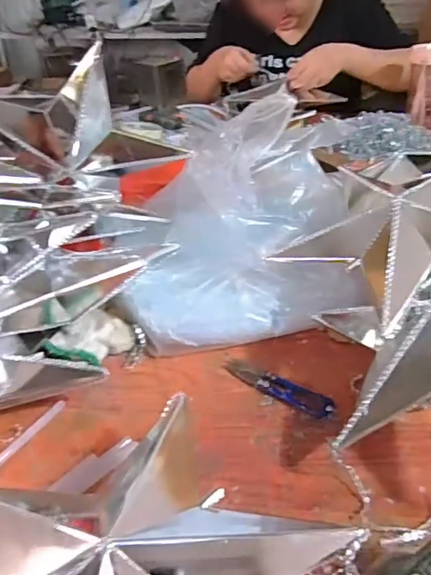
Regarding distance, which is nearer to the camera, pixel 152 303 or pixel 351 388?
pixel 351 388

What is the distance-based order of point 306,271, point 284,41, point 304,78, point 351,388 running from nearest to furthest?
point 351,388
point 306,271
point 304,78
point 284,41

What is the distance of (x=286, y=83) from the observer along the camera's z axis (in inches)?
45.47

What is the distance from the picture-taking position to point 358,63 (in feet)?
3.83

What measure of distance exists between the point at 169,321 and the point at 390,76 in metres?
0.99

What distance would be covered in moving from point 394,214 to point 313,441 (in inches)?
8.62

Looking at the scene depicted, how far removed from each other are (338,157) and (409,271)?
635 millimetres

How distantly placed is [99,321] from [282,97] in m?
0.34

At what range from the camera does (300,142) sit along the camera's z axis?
648mm

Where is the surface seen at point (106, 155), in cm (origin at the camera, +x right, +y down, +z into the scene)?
(-26.7, -32.6, 127.0)

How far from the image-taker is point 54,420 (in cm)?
50.1

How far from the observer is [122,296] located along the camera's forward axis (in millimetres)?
574

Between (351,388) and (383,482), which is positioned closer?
(383,482)

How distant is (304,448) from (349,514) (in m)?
0.07

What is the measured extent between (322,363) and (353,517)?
172 millimetres

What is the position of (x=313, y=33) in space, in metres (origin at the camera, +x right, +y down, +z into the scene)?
(0.274, -0.712, 1.383)

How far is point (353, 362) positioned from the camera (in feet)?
1.73

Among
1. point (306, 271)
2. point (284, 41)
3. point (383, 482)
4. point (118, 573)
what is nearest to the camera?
point (118, 573)

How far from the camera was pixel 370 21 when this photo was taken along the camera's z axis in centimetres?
133.9

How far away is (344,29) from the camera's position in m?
1.36

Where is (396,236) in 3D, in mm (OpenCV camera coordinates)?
(165, -46, 457)

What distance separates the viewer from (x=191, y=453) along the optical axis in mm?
447
